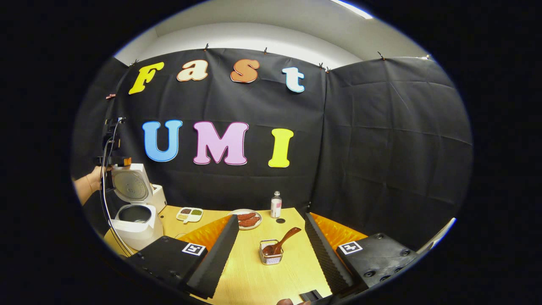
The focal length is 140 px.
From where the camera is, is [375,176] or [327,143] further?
[327,143]

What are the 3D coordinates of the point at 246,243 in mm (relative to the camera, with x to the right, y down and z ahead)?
(-113, 447, 483)

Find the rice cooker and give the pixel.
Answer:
(135, 220)

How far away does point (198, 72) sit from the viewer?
2.324 ft

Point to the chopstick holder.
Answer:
[272, 260]

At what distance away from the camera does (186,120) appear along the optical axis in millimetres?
745

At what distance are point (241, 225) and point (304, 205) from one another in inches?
25.49

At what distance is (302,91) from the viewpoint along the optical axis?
105.3 cm

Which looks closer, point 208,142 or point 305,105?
point 208,142

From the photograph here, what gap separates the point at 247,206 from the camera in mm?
917

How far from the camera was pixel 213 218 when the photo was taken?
2.177 ft

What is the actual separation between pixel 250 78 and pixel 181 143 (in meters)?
0.730

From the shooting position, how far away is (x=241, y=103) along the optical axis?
0.863 metres

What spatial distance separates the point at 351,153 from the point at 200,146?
1.071 metres

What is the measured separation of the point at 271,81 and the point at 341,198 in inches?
46.15

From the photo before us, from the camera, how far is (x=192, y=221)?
577 millimetres

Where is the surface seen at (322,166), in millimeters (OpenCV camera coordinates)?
(432, 106, 1089)

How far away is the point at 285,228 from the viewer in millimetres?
610

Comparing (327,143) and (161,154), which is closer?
(161,154)
